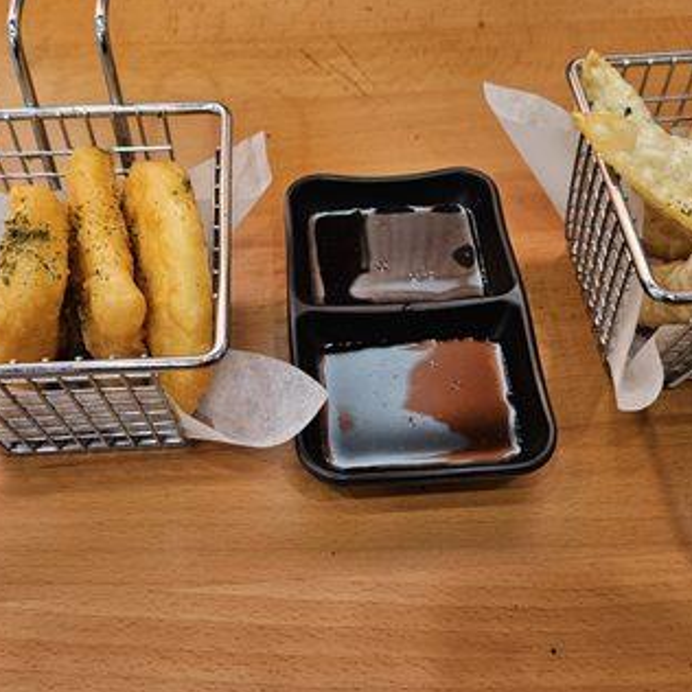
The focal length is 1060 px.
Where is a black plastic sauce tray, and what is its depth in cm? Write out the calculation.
Pixel: (412, 331)
Edge pixels: (364, 178), (458, 478)
Size in pixels = √((458 − 364)² + (478 − 178)²) = 314 px
Physical size ≈ 11.2 cm
Distance = focal length × physical size ÷ size in pixels = 1060 × 11.2 ÷ 314 = 37.8 cm
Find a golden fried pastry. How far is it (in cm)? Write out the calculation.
Pixel: (171, 272)
Edge pixels: (156, 160), (193, 410)
Size in pixels = √((193 − 156)² + (410 − 160)²) = 253 px
Physical size ≈ 8.0 cm
Distance = focal length × physical size ÷ size in pixels = 1060 × 8.0 ÷ 253 = 33.5 cm
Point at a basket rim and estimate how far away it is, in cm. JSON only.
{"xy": [31, 368], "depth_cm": 29.5}
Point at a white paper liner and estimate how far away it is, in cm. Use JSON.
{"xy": [235, 379], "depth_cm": 34.6}
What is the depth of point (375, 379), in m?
0.370
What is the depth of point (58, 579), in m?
0.341
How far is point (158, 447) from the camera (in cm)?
36.4
